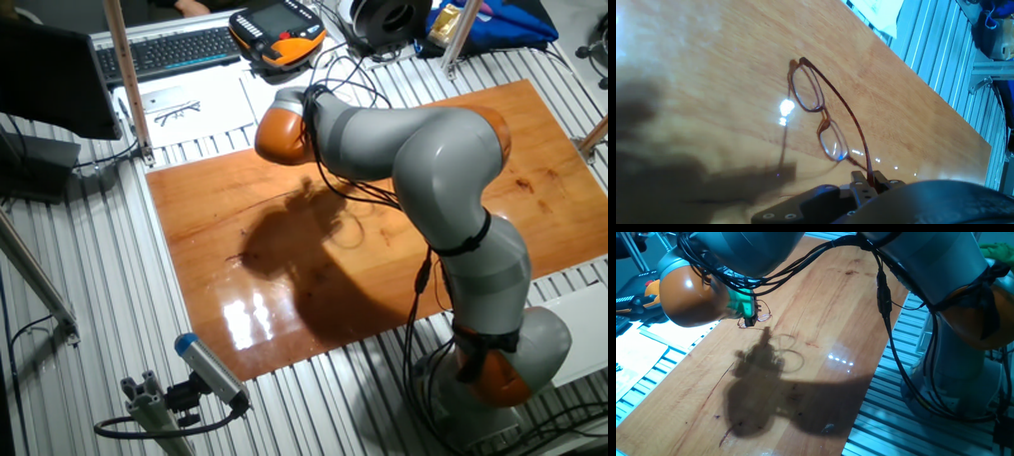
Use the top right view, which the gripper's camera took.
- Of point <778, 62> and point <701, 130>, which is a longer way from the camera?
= point <778, 62>
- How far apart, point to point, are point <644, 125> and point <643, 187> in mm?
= 41
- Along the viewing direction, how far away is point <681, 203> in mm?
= 205
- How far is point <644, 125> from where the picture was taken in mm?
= 183
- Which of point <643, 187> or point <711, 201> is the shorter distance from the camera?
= point <643, 187>
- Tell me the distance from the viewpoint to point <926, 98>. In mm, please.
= 460
